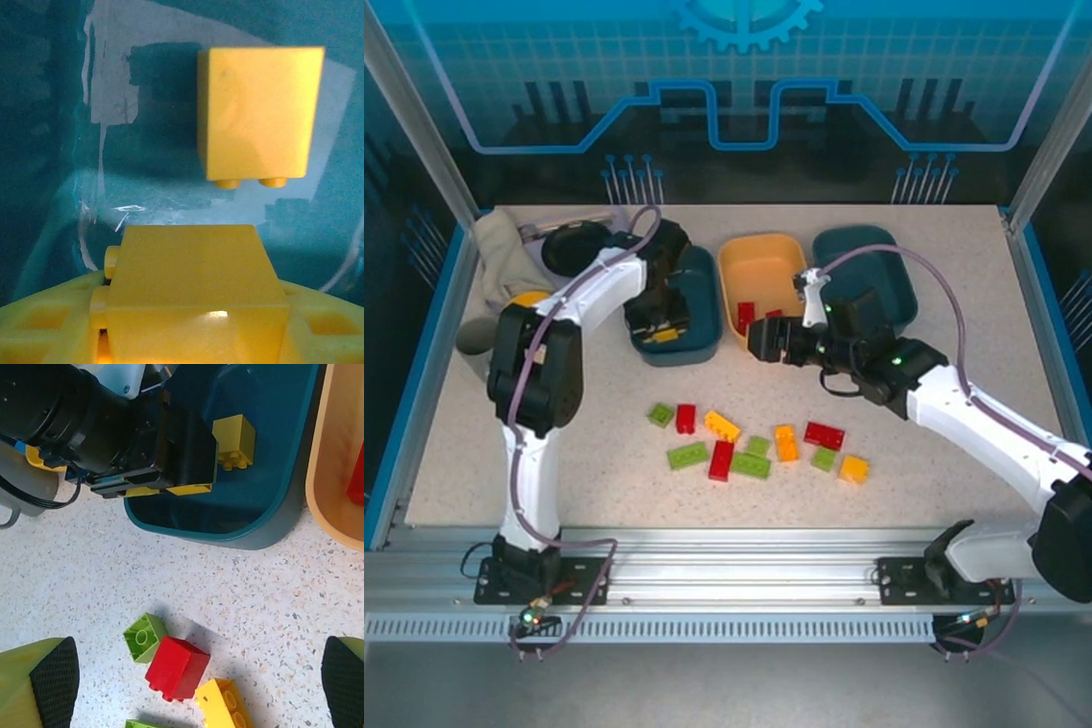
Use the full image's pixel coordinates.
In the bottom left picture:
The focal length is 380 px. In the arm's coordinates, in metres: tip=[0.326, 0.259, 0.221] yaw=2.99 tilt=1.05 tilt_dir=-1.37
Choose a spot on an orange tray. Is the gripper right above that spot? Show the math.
Orange tray: pixel (337, 489)
Going straight down, the gripper lands at: (361, 692)
Error right in the image ≈ 0.016 m (measured parallel to the ground, though from here the point appears left of the landing spot)
Error up in the image ≈ 0.140 m
Image right, in the arm's axes = (cos(yaw), sin(yaw)) = (cos(2.99), sin(2.99)) = (-0.989, 0.151)
Image up, in the arm's axes = (-sin(yaw), cos(yaw)) = (-0.151, -0.989)
Move = error right * image right + error up * image up = 0.016 * (-0.989, 0.151) + 0.140 * (-0.151, -0.989) = (-0.037, -0.136) m
Goal = tip + move = (0.326, 0.259) + (-0.037, -0.136) = (0.289, 0.123) m
Distance to move = sqrt((-0.037)^2 + (-0.136)^2) = 0.141 m
Lined up (within 0.02 m)? 0.141 >= 0.02, so no
